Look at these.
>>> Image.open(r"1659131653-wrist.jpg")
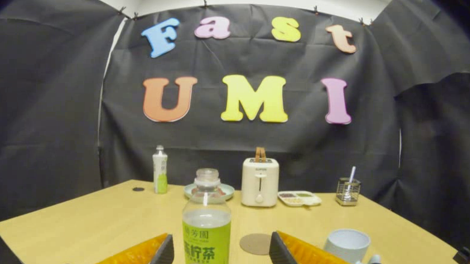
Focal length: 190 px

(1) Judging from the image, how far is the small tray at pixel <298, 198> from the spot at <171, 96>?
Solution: 87.9 cm
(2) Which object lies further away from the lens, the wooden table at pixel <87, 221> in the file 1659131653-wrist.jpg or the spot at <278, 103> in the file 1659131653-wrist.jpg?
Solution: the spot at <278, 103> in the file 1659131653-wrist.jpg
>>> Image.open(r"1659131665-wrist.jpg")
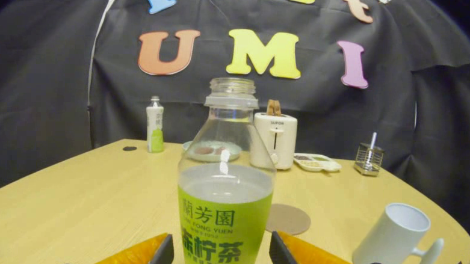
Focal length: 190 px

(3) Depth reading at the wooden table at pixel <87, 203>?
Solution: 25.4 cm
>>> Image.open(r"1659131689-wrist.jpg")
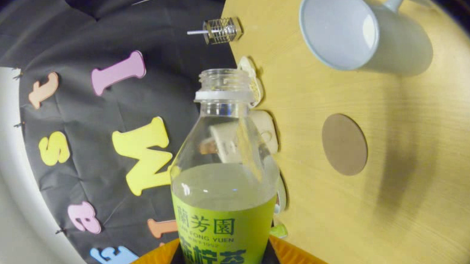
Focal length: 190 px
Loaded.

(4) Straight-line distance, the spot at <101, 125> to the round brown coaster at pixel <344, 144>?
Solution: 97.8 cm
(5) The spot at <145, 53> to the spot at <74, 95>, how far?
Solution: 47.2 cm
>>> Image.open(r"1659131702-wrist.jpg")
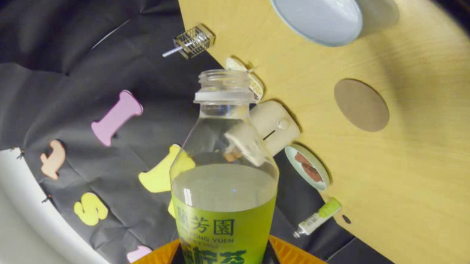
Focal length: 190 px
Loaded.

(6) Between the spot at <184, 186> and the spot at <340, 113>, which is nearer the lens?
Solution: the spot at <184, 186>
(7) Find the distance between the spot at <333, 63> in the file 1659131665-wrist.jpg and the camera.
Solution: 84.7 cm
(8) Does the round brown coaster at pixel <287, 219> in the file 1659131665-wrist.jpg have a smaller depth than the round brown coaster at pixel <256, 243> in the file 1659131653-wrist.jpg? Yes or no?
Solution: yes
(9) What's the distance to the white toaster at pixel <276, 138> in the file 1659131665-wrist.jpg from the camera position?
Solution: 53.5 cm
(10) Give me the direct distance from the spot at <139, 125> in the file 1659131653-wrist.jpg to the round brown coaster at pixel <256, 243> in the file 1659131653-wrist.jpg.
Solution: 93.2 cm
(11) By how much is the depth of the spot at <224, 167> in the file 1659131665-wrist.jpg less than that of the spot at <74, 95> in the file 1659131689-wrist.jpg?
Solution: 65.0 cm
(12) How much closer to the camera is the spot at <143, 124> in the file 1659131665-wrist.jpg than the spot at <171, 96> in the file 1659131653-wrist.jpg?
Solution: 16.9 cm
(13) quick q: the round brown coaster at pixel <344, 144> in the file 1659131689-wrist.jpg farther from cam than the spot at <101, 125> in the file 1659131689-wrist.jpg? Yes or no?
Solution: no
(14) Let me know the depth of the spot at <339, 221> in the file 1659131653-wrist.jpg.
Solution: 44.4 cm
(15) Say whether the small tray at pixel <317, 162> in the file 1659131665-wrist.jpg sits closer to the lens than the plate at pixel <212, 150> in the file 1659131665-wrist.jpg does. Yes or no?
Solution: no
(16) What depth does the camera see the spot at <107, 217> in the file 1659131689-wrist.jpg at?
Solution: 79.8 cm
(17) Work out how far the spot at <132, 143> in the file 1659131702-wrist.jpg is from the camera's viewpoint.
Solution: 83.9 cm
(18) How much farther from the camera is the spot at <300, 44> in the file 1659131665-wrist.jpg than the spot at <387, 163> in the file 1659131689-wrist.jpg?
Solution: 66.9 cm
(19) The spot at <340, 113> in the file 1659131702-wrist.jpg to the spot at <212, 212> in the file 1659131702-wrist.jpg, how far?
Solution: 39.5 cm
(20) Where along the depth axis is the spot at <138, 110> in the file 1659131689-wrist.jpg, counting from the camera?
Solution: 80.6 cm
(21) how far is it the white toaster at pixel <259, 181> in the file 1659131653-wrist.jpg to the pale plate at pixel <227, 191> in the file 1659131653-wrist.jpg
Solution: 19.5 cm
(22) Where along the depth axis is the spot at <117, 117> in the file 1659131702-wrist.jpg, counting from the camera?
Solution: 83.0 cm
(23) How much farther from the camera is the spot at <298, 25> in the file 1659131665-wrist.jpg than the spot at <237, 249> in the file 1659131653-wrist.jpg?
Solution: 53.4 cm
